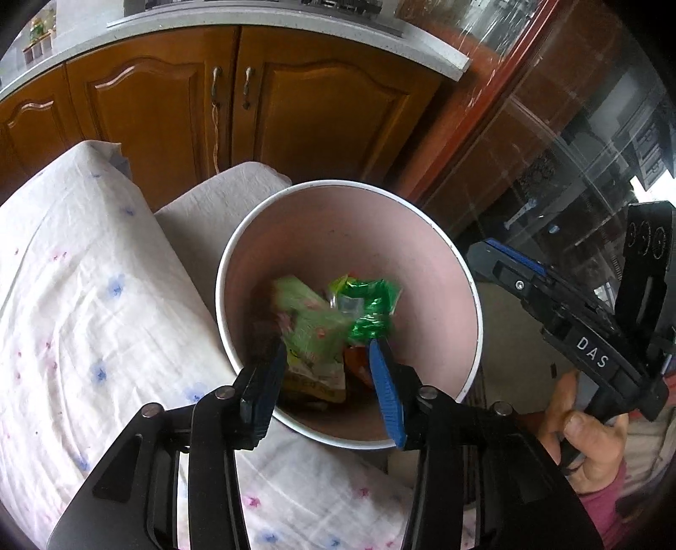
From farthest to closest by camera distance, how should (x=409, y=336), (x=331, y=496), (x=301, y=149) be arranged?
(x=301, y=149) → (x=409, y=336) → (x=331, y=496)

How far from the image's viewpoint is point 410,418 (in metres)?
0.07

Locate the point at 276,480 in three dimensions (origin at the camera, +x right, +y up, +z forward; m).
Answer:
(-0.030, -0.121, 0.120)

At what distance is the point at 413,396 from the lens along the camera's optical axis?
3.03 inches

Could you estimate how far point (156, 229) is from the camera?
191mm

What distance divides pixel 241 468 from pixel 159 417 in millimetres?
90

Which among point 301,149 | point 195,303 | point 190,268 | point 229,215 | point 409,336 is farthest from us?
point 301,149

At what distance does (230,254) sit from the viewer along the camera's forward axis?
150 millimetres

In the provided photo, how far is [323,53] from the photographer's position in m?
0.38

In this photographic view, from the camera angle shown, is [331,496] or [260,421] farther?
[331,496]

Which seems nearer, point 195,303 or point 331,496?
point 331,496

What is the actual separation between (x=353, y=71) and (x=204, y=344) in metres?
0.56

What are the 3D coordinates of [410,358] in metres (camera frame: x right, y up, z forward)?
(0.086, -0.081, 0.245)

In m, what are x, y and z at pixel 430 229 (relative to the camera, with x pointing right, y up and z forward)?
(0.094, 0.044, 0.219)

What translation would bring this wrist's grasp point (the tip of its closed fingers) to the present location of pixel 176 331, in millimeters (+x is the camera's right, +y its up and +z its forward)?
(-94, 1, 13)

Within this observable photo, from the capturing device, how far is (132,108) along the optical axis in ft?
1.26

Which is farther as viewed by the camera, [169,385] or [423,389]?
[169,385]

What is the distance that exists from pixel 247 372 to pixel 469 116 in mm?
615

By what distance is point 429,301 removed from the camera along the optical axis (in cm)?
24.5

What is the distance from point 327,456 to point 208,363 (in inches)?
3.74

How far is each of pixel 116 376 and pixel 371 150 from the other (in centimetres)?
70.1

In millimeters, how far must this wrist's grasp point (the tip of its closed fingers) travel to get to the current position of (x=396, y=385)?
54

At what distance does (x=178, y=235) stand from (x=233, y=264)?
12.58 inches

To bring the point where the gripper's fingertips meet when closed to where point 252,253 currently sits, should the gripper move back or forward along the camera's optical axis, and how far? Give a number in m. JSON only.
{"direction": "forward", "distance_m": 0.059}

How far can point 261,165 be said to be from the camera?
52.2 cm

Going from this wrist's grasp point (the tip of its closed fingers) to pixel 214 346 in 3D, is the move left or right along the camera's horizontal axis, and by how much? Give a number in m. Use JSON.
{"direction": "left", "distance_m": 0.070}

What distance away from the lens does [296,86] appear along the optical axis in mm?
446
